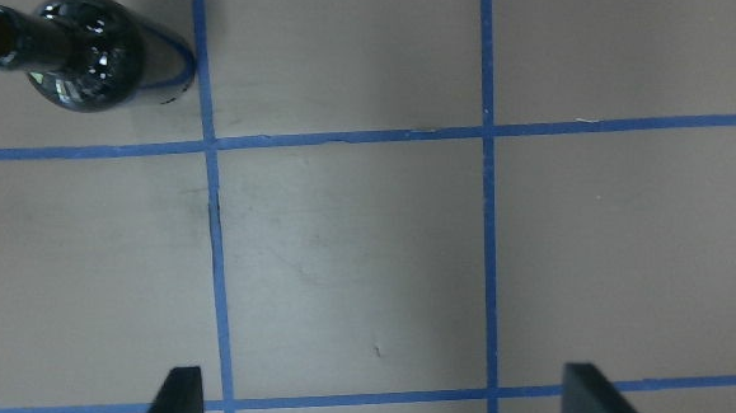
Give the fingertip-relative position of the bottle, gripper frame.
14.7 cm to the left; 10.3 cm up; 17.4 cm forward
